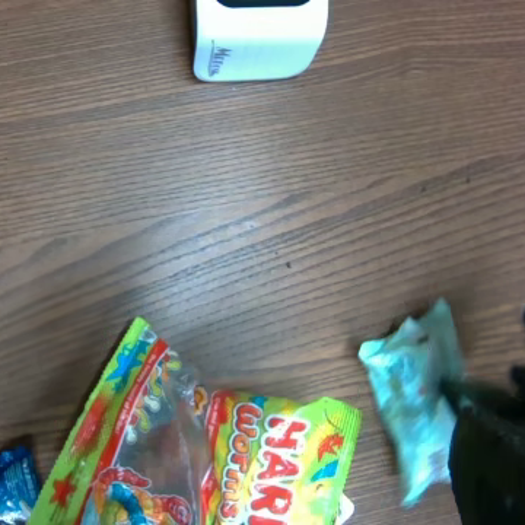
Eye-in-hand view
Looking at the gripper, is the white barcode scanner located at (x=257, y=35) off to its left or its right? right
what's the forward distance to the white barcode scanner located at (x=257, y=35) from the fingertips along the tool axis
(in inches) 10.8
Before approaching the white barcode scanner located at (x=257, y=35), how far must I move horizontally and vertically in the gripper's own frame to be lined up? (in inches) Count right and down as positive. [1.6, -2.8]
